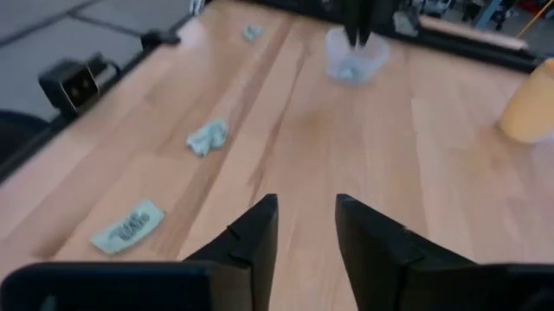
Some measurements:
**how far to the green-and-white packet from the fingertips
No need to be exact.**
0.21m

